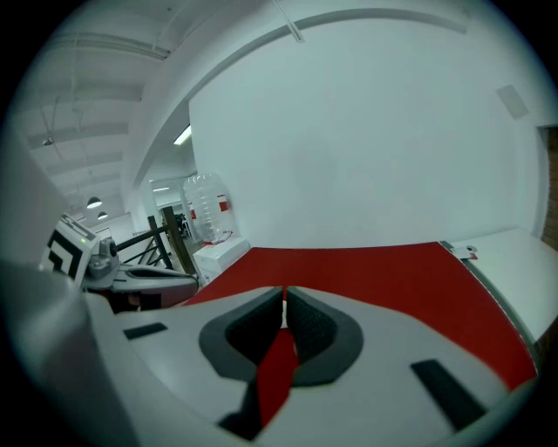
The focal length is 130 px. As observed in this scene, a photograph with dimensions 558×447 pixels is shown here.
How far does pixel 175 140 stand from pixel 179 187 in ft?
4.929

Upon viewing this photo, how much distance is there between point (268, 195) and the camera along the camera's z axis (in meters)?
0.735

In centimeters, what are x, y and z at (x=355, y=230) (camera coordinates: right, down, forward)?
(37.0, 3.9, 61.0)

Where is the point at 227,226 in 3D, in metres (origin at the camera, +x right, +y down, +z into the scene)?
(-0.358, 0.029, 0.847)

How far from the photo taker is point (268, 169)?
0.690 m

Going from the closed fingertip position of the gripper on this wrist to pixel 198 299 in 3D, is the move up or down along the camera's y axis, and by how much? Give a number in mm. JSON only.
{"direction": "down", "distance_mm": 293}

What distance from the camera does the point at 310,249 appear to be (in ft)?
2.381

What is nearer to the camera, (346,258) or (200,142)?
(346,258)

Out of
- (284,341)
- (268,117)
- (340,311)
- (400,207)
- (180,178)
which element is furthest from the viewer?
(180,178)

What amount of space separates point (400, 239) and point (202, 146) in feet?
4.558

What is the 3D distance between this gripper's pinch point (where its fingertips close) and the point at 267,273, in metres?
0.530

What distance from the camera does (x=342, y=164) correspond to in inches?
21.56

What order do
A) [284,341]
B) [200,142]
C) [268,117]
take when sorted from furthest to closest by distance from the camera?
[200,142] → [268,117] → [284,341]

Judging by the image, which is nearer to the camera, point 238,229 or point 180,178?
point 238,229

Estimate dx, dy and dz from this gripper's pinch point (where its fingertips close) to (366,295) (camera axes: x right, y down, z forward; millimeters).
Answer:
(286, 187, 248)

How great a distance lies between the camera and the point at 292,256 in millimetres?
701

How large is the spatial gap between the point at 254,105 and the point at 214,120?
0.329 m

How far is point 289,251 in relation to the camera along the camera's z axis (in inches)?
30.11

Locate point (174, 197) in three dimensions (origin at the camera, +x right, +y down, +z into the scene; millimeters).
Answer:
(-3342, -771, 3447)

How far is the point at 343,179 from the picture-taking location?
0.564 meters

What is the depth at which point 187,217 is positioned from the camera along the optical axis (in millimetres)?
3614

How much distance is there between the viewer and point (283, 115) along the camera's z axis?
22.37 inches

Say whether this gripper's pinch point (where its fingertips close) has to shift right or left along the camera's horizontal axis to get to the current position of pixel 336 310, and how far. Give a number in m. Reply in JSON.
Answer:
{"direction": "right", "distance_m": 0.041}

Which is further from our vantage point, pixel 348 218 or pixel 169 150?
pixel 169 150

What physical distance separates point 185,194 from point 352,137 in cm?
93.5

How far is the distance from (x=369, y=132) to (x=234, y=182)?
0.790 meters

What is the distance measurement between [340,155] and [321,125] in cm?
17.3
